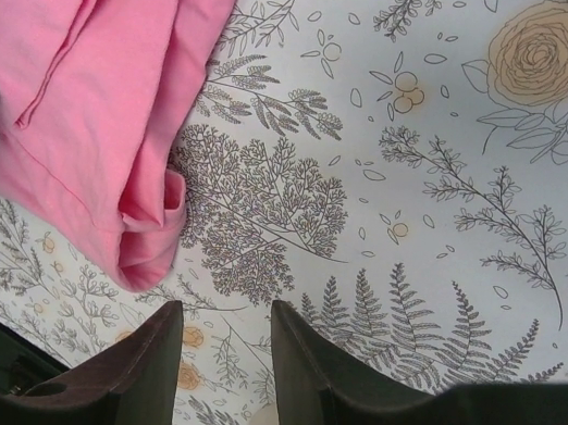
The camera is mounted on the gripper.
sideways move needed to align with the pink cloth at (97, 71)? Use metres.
Left 0.069 m.

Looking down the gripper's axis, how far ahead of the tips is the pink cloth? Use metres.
0.137 m.

